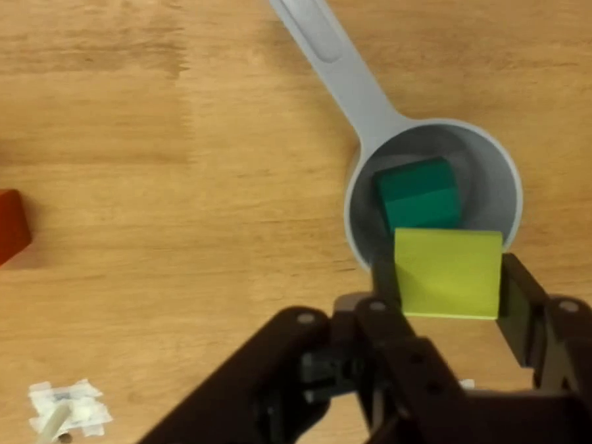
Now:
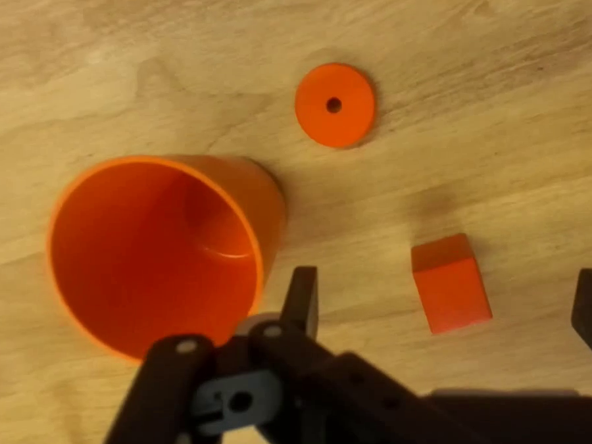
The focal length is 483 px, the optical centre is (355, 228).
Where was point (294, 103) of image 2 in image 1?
out of view
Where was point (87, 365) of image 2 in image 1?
out of view
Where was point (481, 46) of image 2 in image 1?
[35, 24]
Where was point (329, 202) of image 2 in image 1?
out of view
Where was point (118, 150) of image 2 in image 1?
out of view
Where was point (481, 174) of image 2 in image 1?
[33, 139]
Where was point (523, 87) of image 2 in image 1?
[73, 71]
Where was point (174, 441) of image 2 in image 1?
on the gripper
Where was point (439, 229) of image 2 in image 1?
out of view
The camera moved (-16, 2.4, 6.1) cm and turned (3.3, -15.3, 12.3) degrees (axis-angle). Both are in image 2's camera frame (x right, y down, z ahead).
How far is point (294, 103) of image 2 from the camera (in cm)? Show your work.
Same point in image 1: out of view, so can't triangulate
Estimated depth ≈ 22.8 cm
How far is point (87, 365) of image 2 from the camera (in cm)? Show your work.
Same point in image 1: out of view, so can't triangulate
Estimated depth ≈ 28.0 cm
